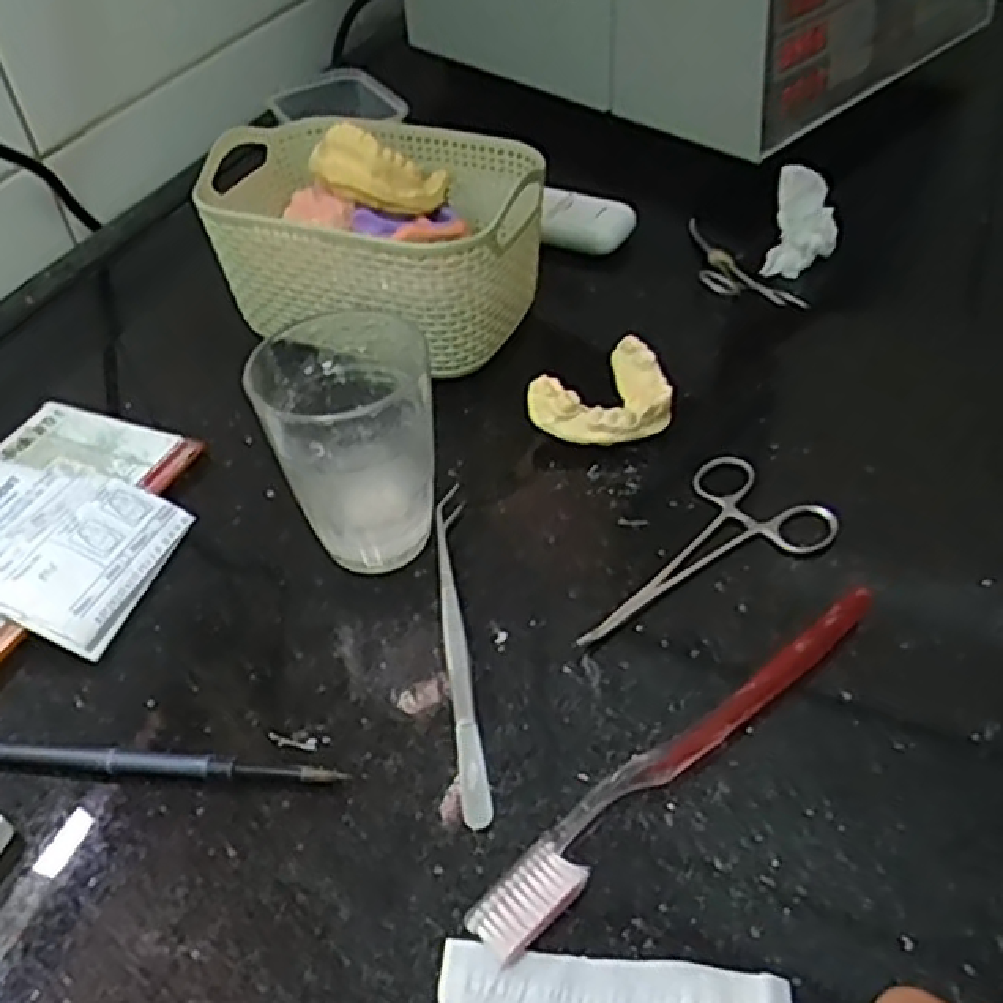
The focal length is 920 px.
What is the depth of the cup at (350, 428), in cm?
37.5
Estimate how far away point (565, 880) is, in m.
0.303
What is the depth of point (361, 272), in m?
0.444
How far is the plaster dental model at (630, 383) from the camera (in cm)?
42.9
